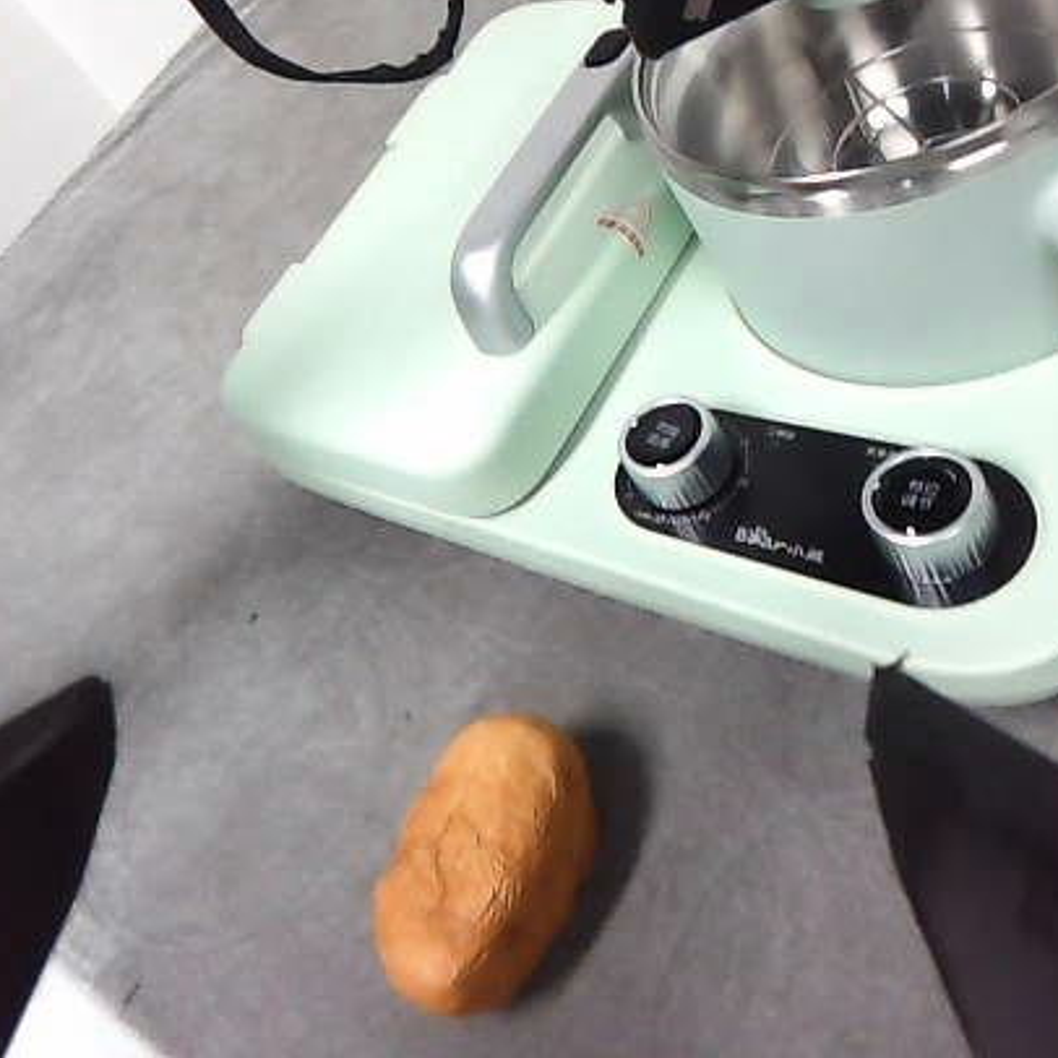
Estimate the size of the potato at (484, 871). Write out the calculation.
Actual size: about 9.0 cm
Endpoints: (419, 1003), (556, 728)
Apparent size = sqrt((556 - 419)^2 + (1003 - 728)^2) = 307 px
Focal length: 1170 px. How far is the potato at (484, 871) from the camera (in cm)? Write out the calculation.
Depth = focal length * actual size / apparent size = 1170 * 9.0 / 307 = 34.3 cm
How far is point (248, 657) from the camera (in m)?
0.523
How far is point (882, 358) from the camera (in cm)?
36.0
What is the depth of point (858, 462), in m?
0.358
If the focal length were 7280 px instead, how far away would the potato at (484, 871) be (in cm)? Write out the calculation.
Depth = focal length * actual size / apparent size = 7280 * 9.0 / 307 = 213.4 cm
